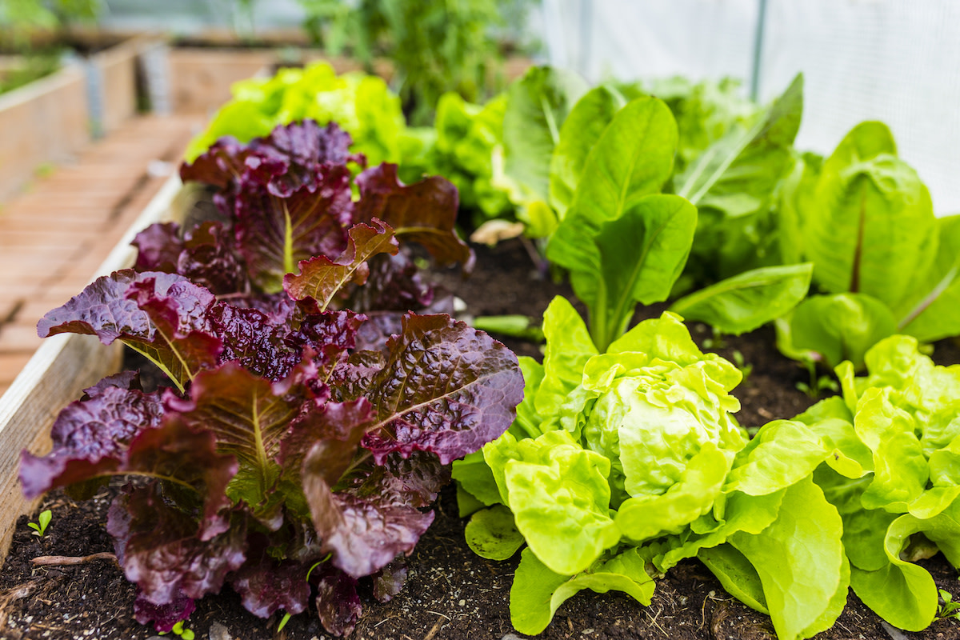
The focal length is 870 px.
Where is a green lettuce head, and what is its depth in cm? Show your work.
Position in the image: (610, 442)
Edge pixels: (514, 514), (722, 358)
Apparent size = √((722 − 514)² + (514 − 358)²) = 260 px
Physical size ≈ 14.0 cm
Distance = focal length × physical size ÷ apparent size = 870 × 14.0 ÷ 260 = 46.8 cm
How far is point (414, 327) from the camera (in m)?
0.482
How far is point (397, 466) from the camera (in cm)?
47.4
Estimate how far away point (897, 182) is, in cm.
59.1
